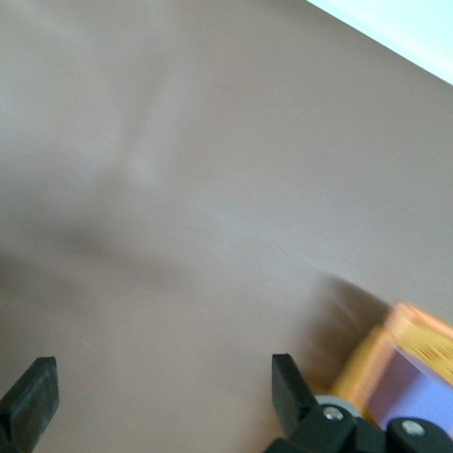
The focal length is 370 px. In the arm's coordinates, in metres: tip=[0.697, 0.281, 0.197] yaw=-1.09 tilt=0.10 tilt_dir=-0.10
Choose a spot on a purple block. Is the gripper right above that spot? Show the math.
Purple block: pixel (411, 391)
Where the gripper would land: (166, 283)
Error right in the image ≈ 0.207 m
Error up in the image ≈ -0.087 m
Image right, in the arm's axes = (cos(yaw), sin(yaw)) = (cos(-1.09), sin(-1.09)) = (0.462, -0.887)
Image up, in the arm's axes = (-sin(yaw), cos(yaw)) = (0.887, 0.462)
Move = error right × image right + error up × image up = 0.207 × (0.462, -0.887) + (-0.087) × (0.887, 0.462) = (0.018, -0.224) m
Target = tip + move = (0.697, 0.281) + (0.018, -0.224) = (0.715, 0.057) m
Length of the move = √(0.018² + (-0.224)²) = 0.225 m
Lined up (within 0.02 m)? 0.225 ≥ 0.02, so no
